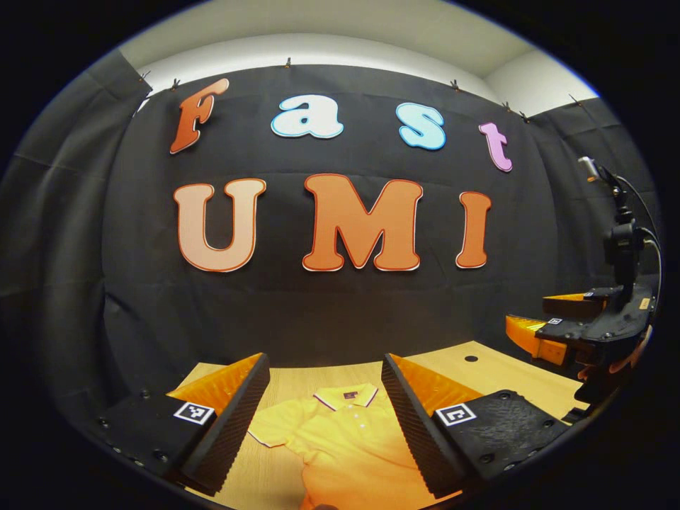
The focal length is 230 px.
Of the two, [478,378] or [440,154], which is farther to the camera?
[440,154]

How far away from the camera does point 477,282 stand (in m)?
0.75

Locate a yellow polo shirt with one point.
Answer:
(344, 439)

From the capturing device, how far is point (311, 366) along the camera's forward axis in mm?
706

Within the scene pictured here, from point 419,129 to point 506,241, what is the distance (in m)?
0.62

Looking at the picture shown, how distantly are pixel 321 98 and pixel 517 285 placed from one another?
119.2cm

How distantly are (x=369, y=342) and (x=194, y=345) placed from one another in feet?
2.06

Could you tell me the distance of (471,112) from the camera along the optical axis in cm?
74.7

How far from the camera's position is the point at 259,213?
0.64m

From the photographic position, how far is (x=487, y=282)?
29.88 inches

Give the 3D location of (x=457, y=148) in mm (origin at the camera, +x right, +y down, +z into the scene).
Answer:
(476, -483, 726)

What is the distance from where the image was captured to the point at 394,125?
0.69 meters

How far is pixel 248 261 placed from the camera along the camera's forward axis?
2.104 feet

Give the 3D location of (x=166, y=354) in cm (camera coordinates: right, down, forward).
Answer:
(-63.3, 41.6, 57.0)

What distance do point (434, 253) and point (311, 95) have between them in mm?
807

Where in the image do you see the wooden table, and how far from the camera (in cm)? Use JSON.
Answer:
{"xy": [496, 375], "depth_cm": 52.0}

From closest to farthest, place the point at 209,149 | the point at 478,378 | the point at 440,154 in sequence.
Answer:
the point at 478,378, the point at 209,149, the point at 440,154

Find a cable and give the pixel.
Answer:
(656, 246)

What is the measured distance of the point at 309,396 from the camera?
524 millimetres

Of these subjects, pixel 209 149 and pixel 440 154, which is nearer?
pixel 209 149
